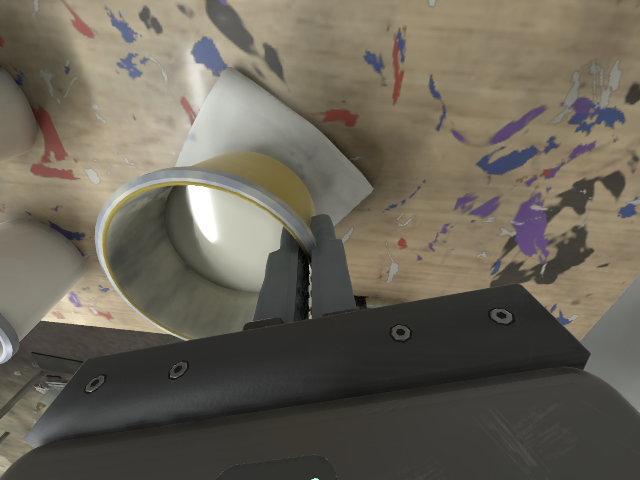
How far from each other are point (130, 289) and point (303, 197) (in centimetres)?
10.5

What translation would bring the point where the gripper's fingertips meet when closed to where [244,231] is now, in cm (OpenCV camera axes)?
(-4.0, -0.1, 1.2)

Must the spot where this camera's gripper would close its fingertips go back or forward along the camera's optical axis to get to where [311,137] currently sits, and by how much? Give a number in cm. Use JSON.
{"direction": "forward", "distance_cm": 3.4}

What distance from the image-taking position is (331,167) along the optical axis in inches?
7.48

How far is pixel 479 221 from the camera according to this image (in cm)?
21.9

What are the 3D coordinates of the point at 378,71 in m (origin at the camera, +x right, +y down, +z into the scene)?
(0.037, -0.106, 0.170)

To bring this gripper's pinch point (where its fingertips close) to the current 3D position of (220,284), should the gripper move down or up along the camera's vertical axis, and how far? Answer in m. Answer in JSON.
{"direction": "down", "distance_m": 0.035}

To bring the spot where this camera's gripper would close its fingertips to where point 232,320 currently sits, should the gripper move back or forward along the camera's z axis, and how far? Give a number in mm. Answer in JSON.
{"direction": "forward", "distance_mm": 20}

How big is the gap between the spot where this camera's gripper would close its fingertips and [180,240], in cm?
8.5

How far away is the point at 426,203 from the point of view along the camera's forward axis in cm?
21.4

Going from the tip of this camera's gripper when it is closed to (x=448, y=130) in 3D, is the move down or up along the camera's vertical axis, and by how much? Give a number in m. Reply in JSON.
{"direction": "up", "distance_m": 0.071}

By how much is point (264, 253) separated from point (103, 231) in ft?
0.27

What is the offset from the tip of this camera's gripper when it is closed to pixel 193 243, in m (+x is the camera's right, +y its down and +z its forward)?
(-0.075, 0.006, 0.020)

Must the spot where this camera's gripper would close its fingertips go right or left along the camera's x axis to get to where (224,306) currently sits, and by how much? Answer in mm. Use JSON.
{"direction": "left", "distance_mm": 58}

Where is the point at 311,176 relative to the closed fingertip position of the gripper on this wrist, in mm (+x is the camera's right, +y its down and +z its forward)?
(-1, -43, 48)

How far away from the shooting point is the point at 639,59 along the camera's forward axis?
6.18 inches

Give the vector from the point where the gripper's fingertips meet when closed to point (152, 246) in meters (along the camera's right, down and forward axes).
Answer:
(-0.092, 0.008, 0.005)

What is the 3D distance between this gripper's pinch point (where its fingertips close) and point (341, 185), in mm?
58

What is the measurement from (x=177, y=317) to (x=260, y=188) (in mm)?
104

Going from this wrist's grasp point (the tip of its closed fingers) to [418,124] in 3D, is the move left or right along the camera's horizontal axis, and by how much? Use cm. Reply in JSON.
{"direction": "right", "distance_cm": 7.3}
